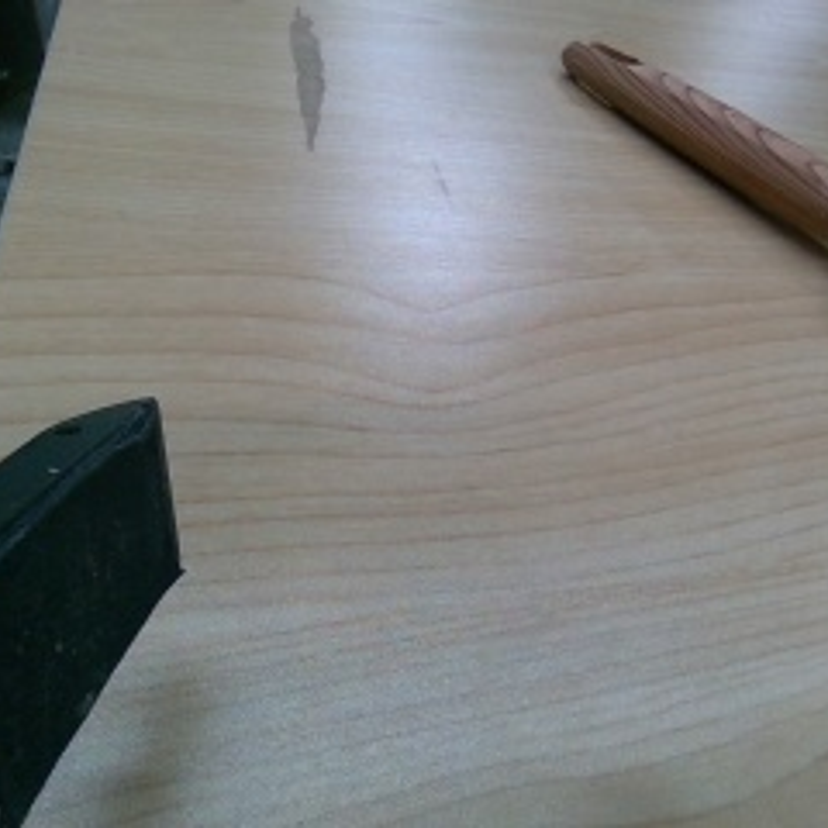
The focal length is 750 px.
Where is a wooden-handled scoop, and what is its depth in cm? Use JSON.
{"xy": [802, 191], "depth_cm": 21.4}
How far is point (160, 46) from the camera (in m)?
0.227
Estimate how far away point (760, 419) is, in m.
0.170
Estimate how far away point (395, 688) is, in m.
0.115
